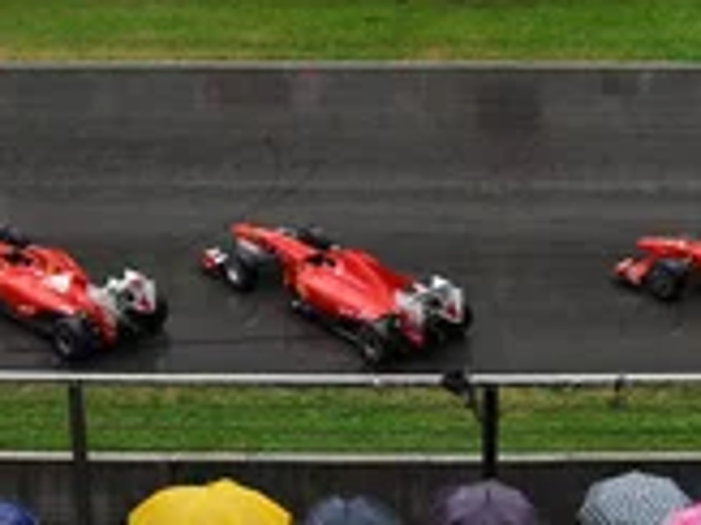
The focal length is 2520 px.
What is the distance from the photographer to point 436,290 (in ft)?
79.6

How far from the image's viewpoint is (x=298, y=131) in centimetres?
3339

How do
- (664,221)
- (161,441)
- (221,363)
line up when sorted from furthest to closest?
(664,221), (221,363), (161,441)

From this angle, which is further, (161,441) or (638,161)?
(638,161)

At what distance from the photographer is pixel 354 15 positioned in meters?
39.3

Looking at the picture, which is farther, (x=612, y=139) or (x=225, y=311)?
(x=612, y=139)

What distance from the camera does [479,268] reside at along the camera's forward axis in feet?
90.3

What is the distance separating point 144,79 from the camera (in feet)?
119

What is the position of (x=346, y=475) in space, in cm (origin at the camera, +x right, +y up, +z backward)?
(-3, -162, -1920)

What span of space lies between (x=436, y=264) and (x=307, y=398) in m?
8.00

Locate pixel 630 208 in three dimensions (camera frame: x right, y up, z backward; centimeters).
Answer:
(332, 64, -2986)

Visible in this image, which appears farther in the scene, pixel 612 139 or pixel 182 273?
pixel 612 139

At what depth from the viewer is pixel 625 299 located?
26.5m

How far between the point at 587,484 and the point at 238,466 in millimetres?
2664

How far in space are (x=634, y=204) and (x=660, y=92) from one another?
18.9ft

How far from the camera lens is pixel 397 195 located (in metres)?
30.4

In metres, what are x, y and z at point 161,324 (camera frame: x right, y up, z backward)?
(-1.89, -0.62, -25.16)

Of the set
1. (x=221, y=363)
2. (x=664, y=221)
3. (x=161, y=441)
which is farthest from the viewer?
(x=664, y=221)

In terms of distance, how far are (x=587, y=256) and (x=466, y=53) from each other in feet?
32.6

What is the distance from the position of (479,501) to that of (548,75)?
21458mm

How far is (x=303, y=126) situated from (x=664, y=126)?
485cm

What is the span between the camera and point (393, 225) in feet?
95.7

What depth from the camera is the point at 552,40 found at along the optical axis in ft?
125
